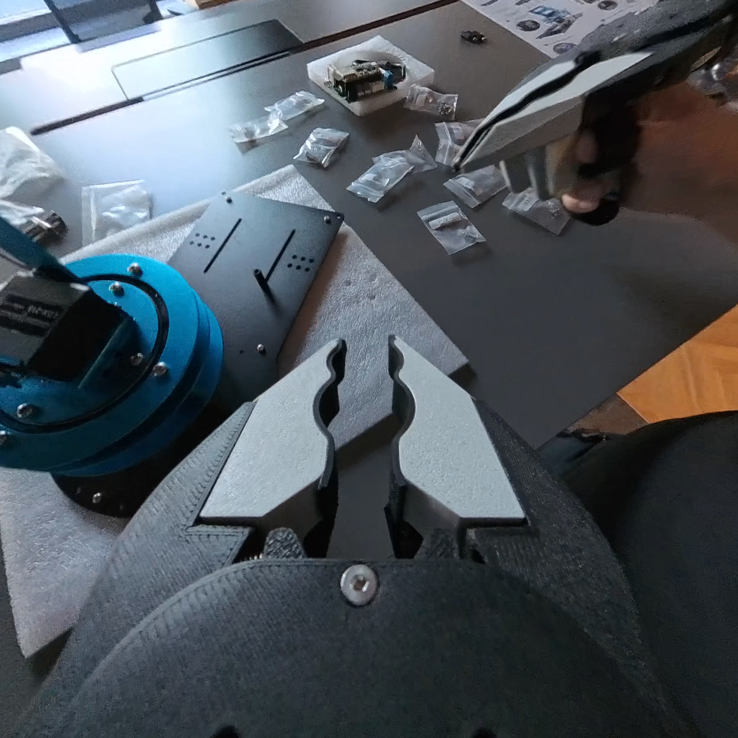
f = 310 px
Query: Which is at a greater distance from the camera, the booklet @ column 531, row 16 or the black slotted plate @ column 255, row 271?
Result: the booklet
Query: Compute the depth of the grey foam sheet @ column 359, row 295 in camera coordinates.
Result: 259 millimetres
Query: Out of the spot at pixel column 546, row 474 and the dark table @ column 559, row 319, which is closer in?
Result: the spot at pixel column 546, row 474
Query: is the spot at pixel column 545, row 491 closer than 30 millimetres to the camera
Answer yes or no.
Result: no
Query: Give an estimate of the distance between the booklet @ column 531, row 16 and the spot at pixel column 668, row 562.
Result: 695 millimetres
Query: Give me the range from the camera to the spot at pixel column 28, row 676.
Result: 164 millimetres
